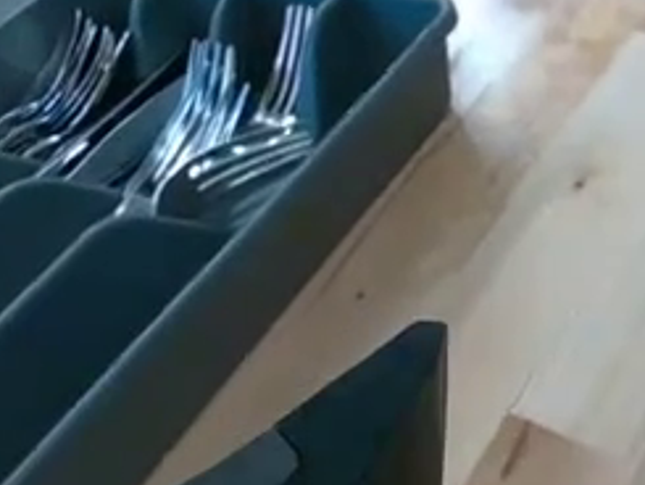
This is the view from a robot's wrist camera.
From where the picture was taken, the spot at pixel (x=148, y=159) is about 0.382 m away.
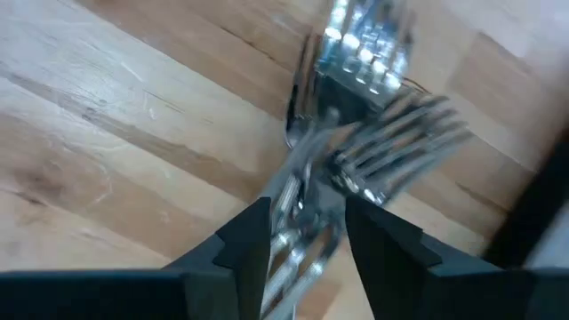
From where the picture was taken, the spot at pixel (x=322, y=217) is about 0.136 m away.
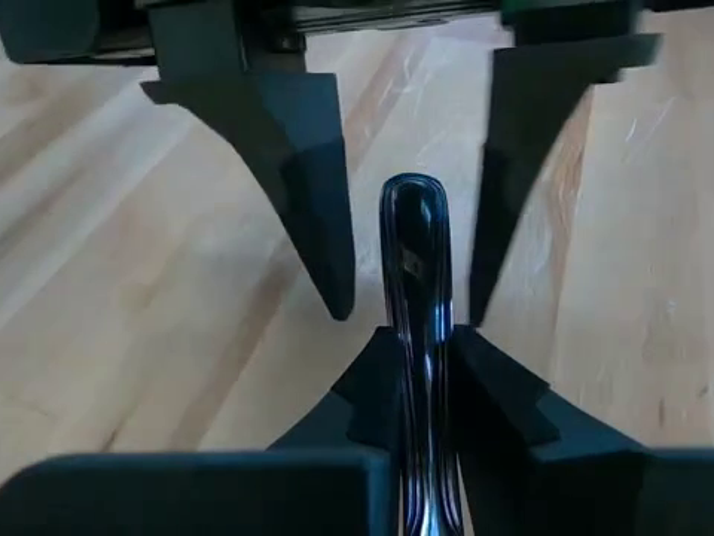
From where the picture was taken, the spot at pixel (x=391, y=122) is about 0.223 m away.
